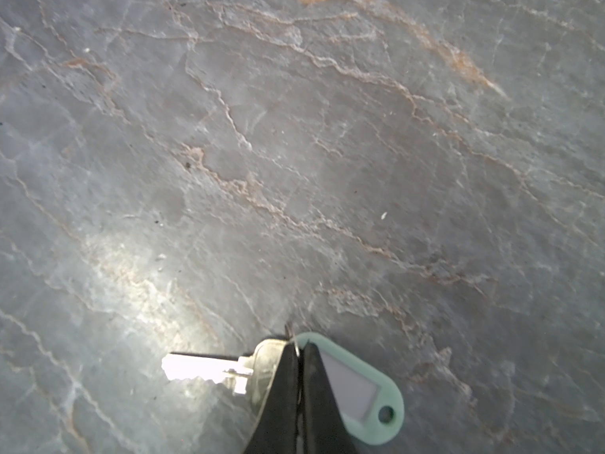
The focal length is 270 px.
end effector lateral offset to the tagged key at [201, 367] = 3.5 cm to the left
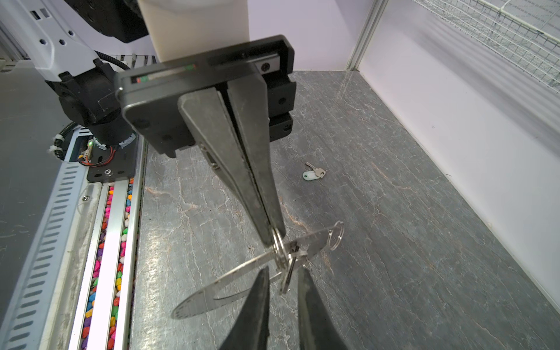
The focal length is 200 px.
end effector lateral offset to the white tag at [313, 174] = 7.6 cm to the right
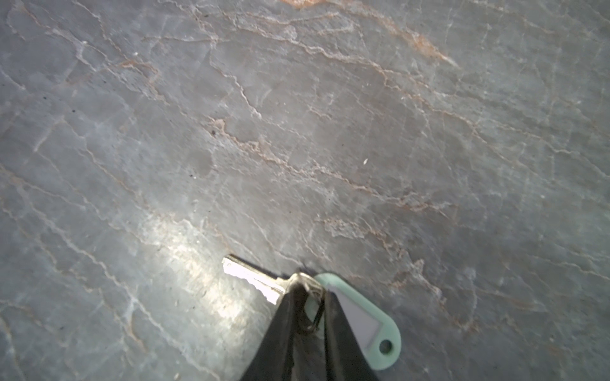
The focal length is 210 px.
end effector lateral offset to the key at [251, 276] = 2.6 cm to the left
